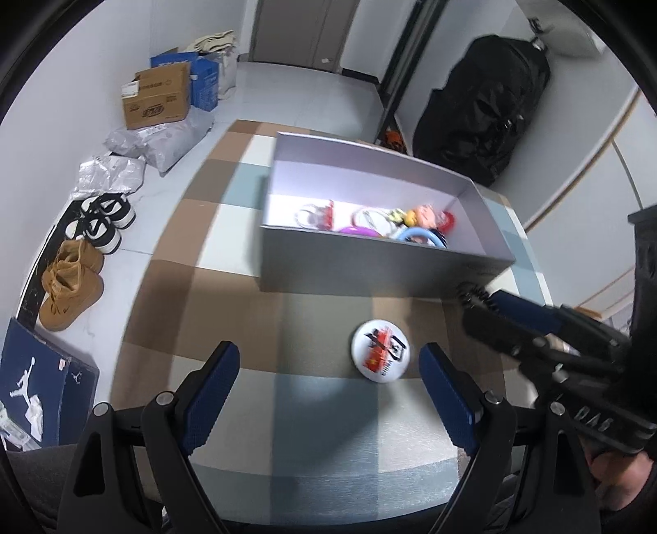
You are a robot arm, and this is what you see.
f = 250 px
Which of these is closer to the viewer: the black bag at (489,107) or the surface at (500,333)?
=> Between the black bag at (489,107) and the surface at (500,333), the one that comes first in depth is the surface at (500,333).
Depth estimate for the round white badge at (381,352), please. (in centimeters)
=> Measured from the camera, the round white badge at (381,352) is 15.4 centimeters away.
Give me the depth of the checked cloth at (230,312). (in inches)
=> Relative to the camera, the checked cloth at (230,312) sits at a depth of 5.9 inches.
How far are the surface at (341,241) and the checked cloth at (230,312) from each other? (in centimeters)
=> The checked cloth at (230,312) lies at a distance from the surface at (341,241) of about 8.2 centimeters.
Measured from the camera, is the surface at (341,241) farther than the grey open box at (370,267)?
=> No.
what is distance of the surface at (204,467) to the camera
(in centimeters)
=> The range from the camera to the surface at (204,467) is 9.8 centimeters.
